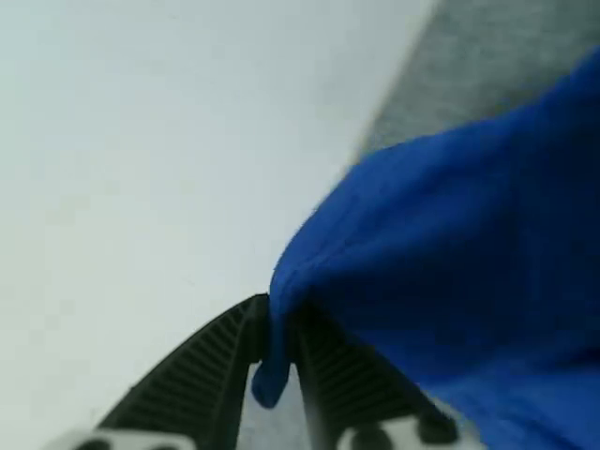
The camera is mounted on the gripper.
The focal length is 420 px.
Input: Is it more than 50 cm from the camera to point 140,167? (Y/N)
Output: N
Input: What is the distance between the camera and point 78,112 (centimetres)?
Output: 26
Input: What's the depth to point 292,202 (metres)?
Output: 0.35
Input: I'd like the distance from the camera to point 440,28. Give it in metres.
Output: 0.29
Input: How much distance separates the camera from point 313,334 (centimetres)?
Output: 11
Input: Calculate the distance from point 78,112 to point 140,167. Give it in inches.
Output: 2
